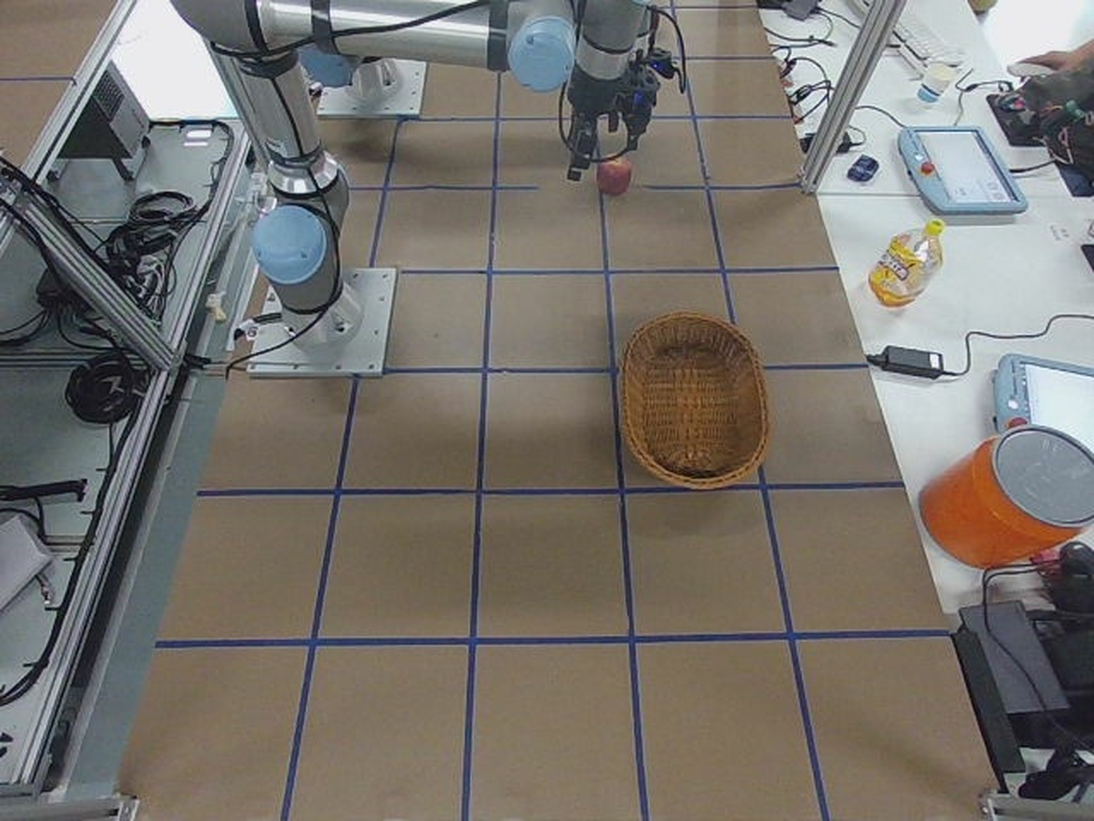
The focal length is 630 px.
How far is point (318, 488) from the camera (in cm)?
106.5
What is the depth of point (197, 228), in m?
2.261
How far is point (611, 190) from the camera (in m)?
1.389
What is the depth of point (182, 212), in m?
2.286
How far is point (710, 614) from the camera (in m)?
0.959
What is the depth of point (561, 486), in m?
1.063
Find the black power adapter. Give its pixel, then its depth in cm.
(922, 361), 125.4 cm
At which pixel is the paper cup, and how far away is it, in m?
(930, 89), 1.650 m
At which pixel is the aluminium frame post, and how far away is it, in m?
(877, 33), 1.101 m
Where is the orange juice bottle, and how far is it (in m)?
(908, 265), 1.262 m
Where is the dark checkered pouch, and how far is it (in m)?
(864, 168), 1.520 m
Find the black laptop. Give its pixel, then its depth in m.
(1012, 681), 0.906 m
